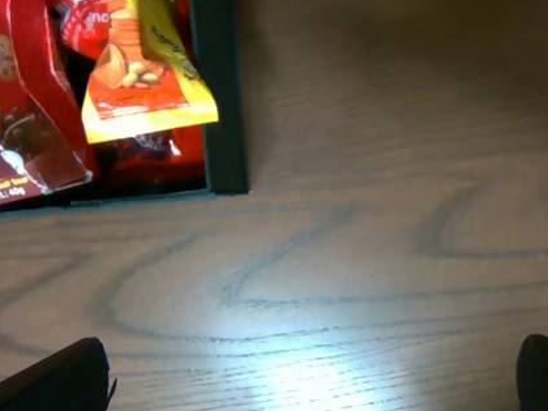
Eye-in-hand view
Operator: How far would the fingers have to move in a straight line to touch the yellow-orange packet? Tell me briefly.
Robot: I'd put it at 15.3cm.
